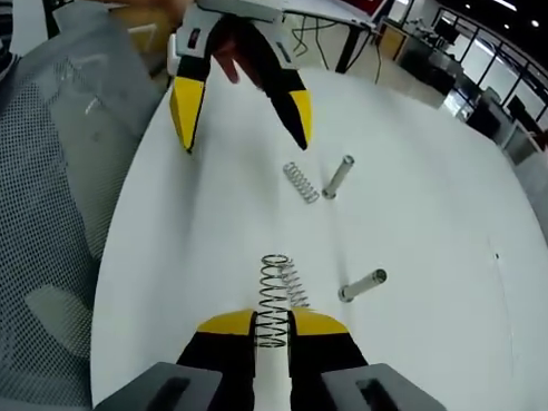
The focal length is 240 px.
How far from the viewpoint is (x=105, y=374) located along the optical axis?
11.4 cm

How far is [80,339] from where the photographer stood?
133mm

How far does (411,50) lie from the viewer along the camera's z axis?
3202 millimetres

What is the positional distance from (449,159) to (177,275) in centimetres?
54.8

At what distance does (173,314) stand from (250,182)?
15.6 centimetres

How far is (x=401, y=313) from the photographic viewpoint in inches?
7.81

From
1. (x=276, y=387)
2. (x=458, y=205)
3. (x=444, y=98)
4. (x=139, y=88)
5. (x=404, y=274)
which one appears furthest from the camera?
(x=444, y=98)

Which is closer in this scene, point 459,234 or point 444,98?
point 459,234

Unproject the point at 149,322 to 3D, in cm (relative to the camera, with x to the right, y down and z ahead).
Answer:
(-9.9, 9.4, 15.3)

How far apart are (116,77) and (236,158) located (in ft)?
0.68

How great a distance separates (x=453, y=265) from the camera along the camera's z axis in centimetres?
24.8

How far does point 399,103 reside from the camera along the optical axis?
19.89 inches

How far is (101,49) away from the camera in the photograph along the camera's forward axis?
18.9cm

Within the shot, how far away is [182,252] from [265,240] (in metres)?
0.08

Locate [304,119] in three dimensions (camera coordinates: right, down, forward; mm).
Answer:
(24, -67, 175)

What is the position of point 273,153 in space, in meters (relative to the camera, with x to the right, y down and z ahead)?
(0.000, -0.065, 0.289)

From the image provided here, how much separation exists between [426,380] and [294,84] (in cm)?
31.3

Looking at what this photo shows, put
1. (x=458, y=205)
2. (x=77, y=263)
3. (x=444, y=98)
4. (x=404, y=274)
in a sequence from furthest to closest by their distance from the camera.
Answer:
(x=444, y=98)
(x=458, y=205)
(x=404, y=274)
(x=77, y=263)

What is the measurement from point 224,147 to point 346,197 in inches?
6.29

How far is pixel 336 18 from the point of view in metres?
0.39

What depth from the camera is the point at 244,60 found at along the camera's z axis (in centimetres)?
18.9

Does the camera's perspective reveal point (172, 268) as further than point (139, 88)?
No
